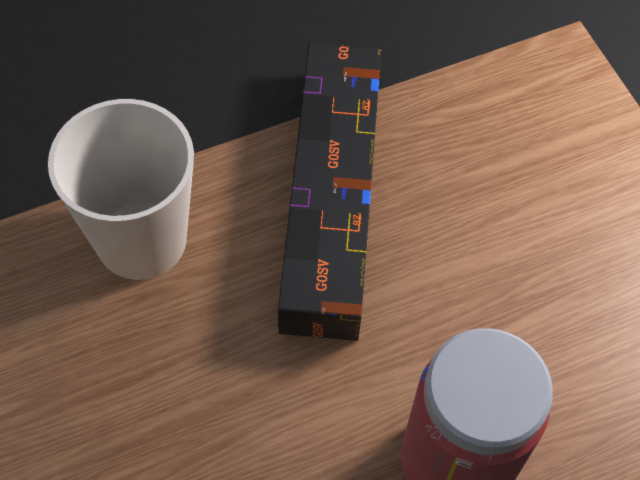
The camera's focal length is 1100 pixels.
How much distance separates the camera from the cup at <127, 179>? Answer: 65.2 cm
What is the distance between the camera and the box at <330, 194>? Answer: 64.1 cm
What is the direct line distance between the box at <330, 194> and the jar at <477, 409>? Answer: 18.9 cm
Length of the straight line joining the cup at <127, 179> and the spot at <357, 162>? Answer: 13.6 cm
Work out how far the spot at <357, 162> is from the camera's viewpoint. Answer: 65.2 cm
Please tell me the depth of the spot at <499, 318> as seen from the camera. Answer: 64.3 cm
